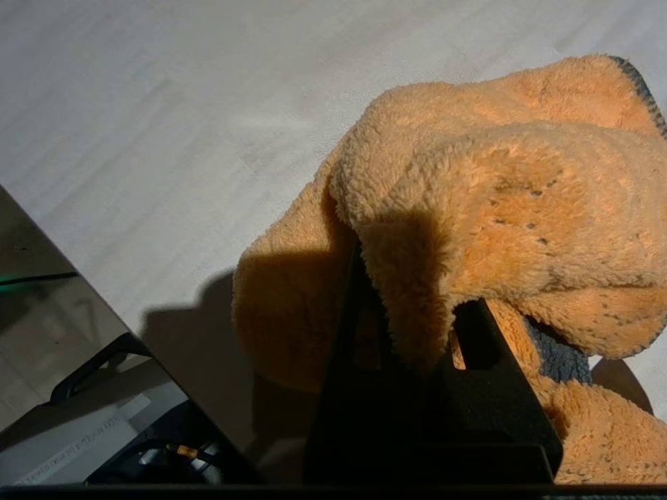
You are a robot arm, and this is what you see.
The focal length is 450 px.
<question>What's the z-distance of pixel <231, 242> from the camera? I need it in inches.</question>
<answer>About 7 inches from the camera.</answer>
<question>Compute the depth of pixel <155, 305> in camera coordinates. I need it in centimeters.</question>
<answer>17 centimeters, roughly.</answer>
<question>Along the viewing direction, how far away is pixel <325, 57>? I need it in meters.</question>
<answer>Around 0.18 meters.</answer>
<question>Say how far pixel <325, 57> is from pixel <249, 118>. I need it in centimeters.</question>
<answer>About 4 centimeters, straight-line.</answer>
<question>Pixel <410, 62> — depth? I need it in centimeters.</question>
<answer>About 18 centimeters from the camera.</answer>
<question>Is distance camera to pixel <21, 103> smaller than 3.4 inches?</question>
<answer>no</answer>
